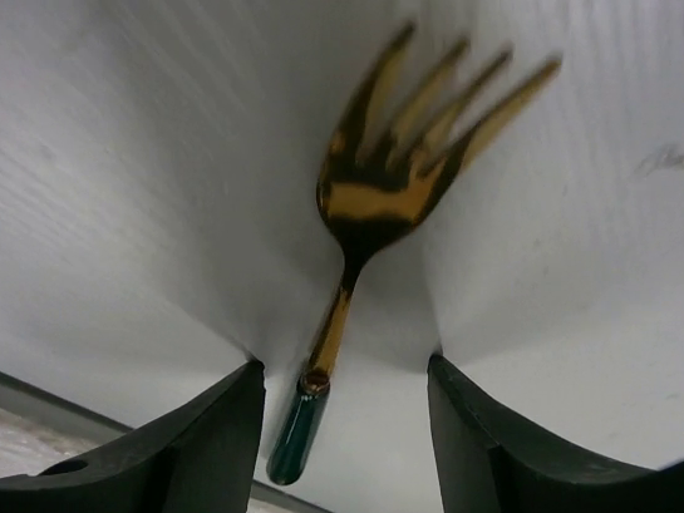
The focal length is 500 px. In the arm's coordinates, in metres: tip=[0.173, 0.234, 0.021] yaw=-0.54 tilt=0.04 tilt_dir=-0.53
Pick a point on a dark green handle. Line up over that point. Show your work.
Dark green handle: at (291, 450)
Spot straight below the gripper: (345, 368)
Error right in the image ≈ -0.020 m
Error up in the image ≈ -0.042 m
Image right, in the arm's axes = (cos(yaw), sin(yaw)) = (cos(-0.54), sin(-0.54)) = (0.858, -0.514)
Image up, in the arm's axes = (-sin(yaw), cos(yaw)) = (0.514, 0.858)
Move = error right * image right + error up * image up = -0.020 * (0.858, -0.514) + (-0.042) * (0.514, 0.858) = (-0.039, -0.026) m
Goal = tip + move = (0.173, 0.234) + (-0.039, -0.026) = (0.134, 0.208) m
Length of the move = sqrt((-0.039)^2 + (-0.026)^2) = 0.047 m
Already lined up (within 0.02 m)? 0.047 >= 0.02, so no
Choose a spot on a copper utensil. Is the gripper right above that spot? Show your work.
Copper utensil: at (380, 187)
Spot straight below the gripper: (345, 368)
Error right in the image ≈ 0.010 m
Error up in the image ≈ 0.068 m
Image right, in the arm's axes = (cos(yaw), sin(yaw)) = (cos(-0.54), sin(-0.54)) = (0.858, -0.514)
Image up, in the arm's axes = (-sin(yaw), cos(yaw)) = (0.514, 0.858)
Move = error right * image right + error up * image up = 0.010 * (0.858, -0.514) + 0.068 * (0.514, 0.858) = (0.044, 0.053) m
Goal = tip + move = (0.173, 0.234) + (0.044, 0.053) = (0.217, 0.287) m
Length of the move = sqrt(0.044^2 + 0.053^2) = 0.069 m
Lined up (within 0.02 m)? 0.069 >= 0.02, so no
